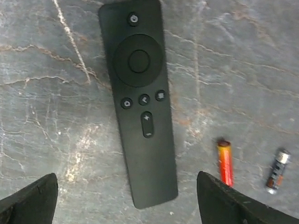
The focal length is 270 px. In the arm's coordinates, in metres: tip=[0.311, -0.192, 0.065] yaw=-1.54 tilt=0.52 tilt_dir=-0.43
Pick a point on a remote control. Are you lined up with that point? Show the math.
Remote control: at (139, 98)
Where the gripper would land: (106, 142)
Offset right in the picture ≈ 0.021 m
Offset up in the picture ≈ 0.035 m
Picture right, in the arm's axes = (cos(yaw), sin(yaw)) = (cos(-1.54), sin(-1.54)) = (0.031, -1.000)
Picture up, in the arm's axes = (-sin(yaw), cos(yaw)) = (1.000, 0.031)
Move = offset right × picture right + offset up × picture up = 0.021 × (0.031, -1.000) + 0.035 × (1.000, 0.031) = (0.036, -0.020) m
New position = tip + move = (0.311, -0.192) + (0.036, -0.020) = (0.347, -0.212) m
Length of the move = √(0.036² + (-0.020)²) = 0.041 m
Lined up (within 0.02 m)? 0.041 ≥ 0.02, so no
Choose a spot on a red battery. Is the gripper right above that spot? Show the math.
Red battery: at (224, 162)
Where the gripper would land: (106, 142)
Offset right in the picture ≈ 0.097 m
Offset up in the picture ≈ -0.025 m
Picture right, in the arm's axes = (cos(yaw), sin(yaw)) = (cos(-1.54), sin(-1.54)) = (0.031, -1.000)
Picture up, in the arm's axes = (-sin(yaw), cos(yaw)) = (1.000, 0.031)
Move = offset right × picture right + offset up × picture up = 0.097 × (0.031, -1.000) + (-0.025) × (1.000, 0.031) = (-0.022, -0.098) m
New position = tip + move = (0.311, -0.192) + (-0.022, -0.098) = (0.289, -0.290) m
Length of the move = √((-0.022)² + (-0.098)²) = 0.100 m
Lined up (within 0.02 m)? 0.100 ≥ 0.02, so no
